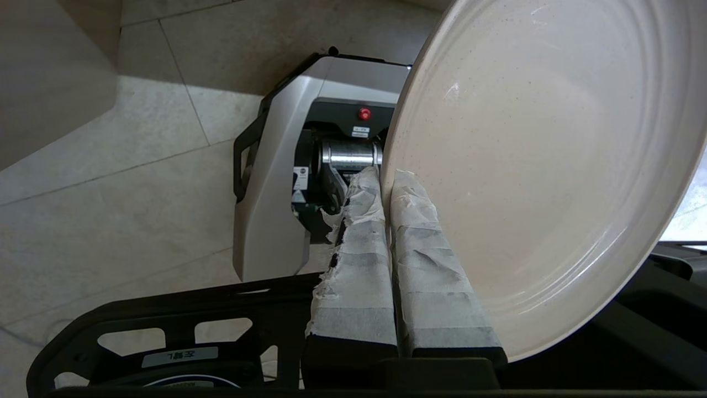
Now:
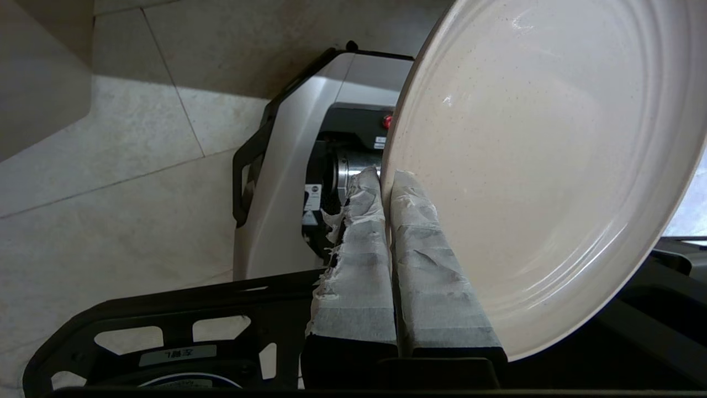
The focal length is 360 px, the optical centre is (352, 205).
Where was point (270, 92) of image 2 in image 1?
[265, 89]
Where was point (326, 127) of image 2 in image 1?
[311, 118]
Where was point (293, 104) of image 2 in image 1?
[283, 99]
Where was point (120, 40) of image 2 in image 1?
[140, 45]
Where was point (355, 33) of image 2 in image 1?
[340, 40]
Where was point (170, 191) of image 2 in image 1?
[180, 175]
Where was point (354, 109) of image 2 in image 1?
[334, 103]
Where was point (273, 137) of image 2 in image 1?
[267, 126]
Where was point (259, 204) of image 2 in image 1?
[255, 182]
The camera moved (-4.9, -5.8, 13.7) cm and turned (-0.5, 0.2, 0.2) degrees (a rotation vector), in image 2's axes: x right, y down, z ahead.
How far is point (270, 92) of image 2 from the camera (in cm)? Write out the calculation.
Same point in image 1: (265, 89)
Lens distortion: small
With the camera's turn undone = (265, 89) rotated by (0.5, -0.2, -0.2) degrees = (263, 86)
Disparity in x = 263 - 270 = -7 px, too small to triangulate
Depth by eye: about 85.4 cm
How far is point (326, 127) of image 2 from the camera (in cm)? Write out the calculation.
Same point in image 1: (311, 118)
Lens distortion: small
With the camera's turn undone = (311, 118) rotated by (0.5, -0.2, -0.2) degrees = (309, 115)
Disparity in x = 309 - 326 = -17 px
Pixels from centre = 309 - 352 = -43 px
Depth = (focal length * move right - pixels from centre * move ahead) / disparity = (360 * (-4.9) - (-43) * 13.7) / (-17) = (-1764 - (-589.1)) / (-17) = -1174.9 / (-17) = 69.1 cm
